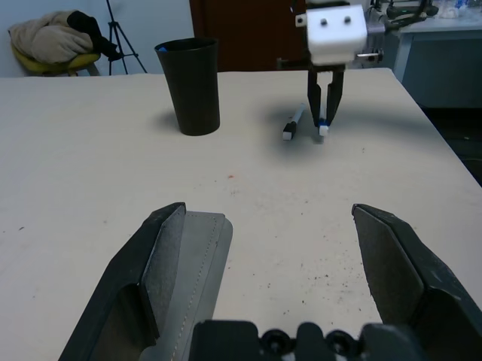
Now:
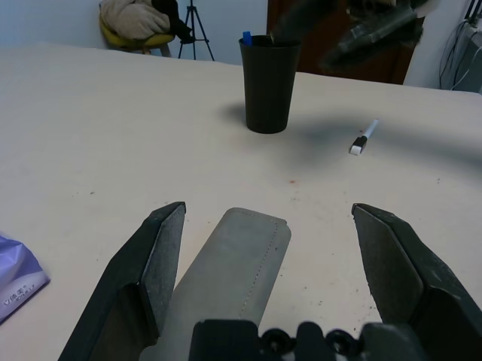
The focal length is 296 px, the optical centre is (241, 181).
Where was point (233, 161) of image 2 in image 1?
[169, 168]
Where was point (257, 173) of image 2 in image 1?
[195, 175]
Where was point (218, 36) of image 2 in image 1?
[147, 48]
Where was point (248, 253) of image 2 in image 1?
[190, 253]
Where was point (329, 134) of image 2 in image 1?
[261, 126]
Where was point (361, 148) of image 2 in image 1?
[292, 133]
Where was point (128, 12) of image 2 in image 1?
[43, 35]
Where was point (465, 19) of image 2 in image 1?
[371, 5]
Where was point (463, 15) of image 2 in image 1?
[369, 2]
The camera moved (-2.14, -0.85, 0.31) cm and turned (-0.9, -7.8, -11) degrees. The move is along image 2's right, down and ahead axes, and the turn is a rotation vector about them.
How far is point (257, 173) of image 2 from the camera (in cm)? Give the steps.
In image 1: (195, 175)
Lens distortion: small
Corrected for the turn = (195, 175) rotated by (0.9, 7.8, 11) degrees = (238, 166)
Parallax in x = 238 - 257 = -19 px
Pixels from centre = 238 - 241 = -3 px
Depth = (focal length * move right - pixels from centre * move ahead) / parallax = (296 * (-2.14) - (-3) * 0.31) / (-19) = (-633.44 - (-0.93)) / (-19) = -632.51 / (-19) = 33.3 cm
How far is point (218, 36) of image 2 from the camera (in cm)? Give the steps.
In image 1: (147, 48)
Lens distortion: small
Corrected for the turn = (147, 48) rotated by (0.9, 7.8, 11) degrees = (216, 35)
Parallax in x = 216 - 218 = -2 px, too small to triangulate
Estimated depth ≈ 211.9 cm
